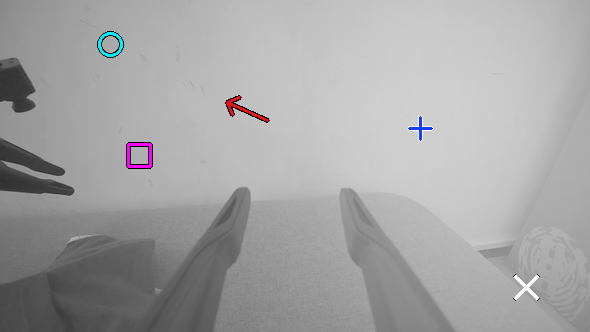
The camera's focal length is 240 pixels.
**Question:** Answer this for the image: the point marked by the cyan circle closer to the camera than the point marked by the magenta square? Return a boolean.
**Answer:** True

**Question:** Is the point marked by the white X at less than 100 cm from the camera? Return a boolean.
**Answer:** True

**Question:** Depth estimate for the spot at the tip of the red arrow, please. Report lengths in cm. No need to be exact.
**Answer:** Approx. 47 cm

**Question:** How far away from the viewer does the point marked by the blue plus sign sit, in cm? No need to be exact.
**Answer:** Approx. 54 cm

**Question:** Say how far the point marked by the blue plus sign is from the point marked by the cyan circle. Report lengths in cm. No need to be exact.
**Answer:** Approx. 65 cm

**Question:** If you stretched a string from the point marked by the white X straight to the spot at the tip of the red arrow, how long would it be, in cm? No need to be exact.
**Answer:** Approx. 94 cm

